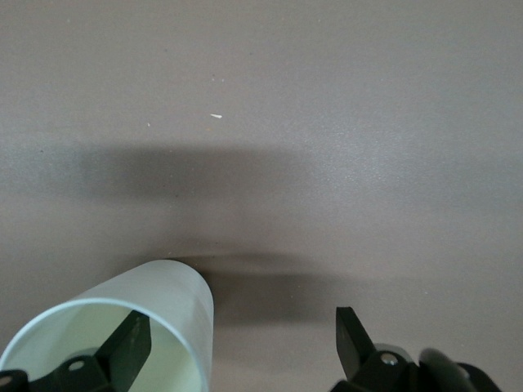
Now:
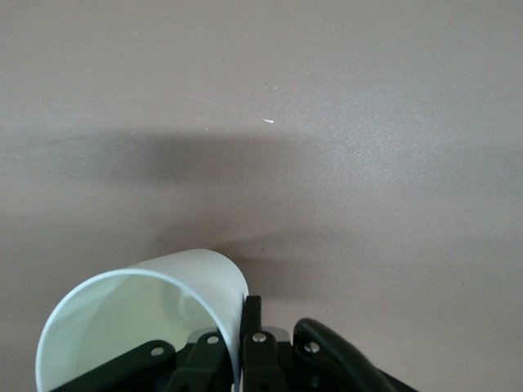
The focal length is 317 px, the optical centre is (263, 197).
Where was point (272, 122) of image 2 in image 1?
[220, 117]
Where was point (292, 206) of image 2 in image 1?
[245, 209]
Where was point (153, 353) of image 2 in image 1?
on the gripper
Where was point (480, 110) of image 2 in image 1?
[442, 104]
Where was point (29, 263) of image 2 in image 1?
out of view
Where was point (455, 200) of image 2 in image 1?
[420, 201]
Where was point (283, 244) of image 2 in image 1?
[236, 251]
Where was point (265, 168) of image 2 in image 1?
[214, 168]
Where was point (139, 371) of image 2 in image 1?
on the gripper
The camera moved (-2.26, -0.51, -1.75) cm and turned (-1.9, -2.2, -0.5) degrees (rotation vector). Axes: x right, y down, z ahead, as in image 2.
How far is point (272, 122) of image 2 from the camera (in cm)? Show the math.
Match in image 1: (220, 117)
Lens distortion: small
With the camera's turn undone = (220, 117) rotated by (1.9, 2.2, 0.5) degrees = (233, 106)
Disparity in x = 233 - 272 = -39 px
Pixels from centre = 233 - 263 = -30 px
Depth = (focal length × move right - pixels from centre × move ahead) / disparity = (317 × (-2.26) - (-30) × (-1.75)) / (-39) = (-716.42 - 52.5) / (-39) = -768.92 / (-39) = 19.7 cm
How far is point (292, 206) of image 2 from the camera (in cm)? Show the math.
Match in image 1: (245, 209)
Lens distortion: small
With the camera's turn undone = (245, 209) rotated by (1.9, 2.2, 0.5) degrees = (257, 198)
Disparity in x = 257 - 292 = -35 px
Pixels from centre = 257 - 263 = -6 px
Depth = (focal length × move right - pixels from centre × move ahead) / disparity = (317 × (-2.26) - (-6) × (-1.75)) / (-35) = (-716.42 - 10.5) / (-35) = -726.92 / (-35) = 20.8 cm
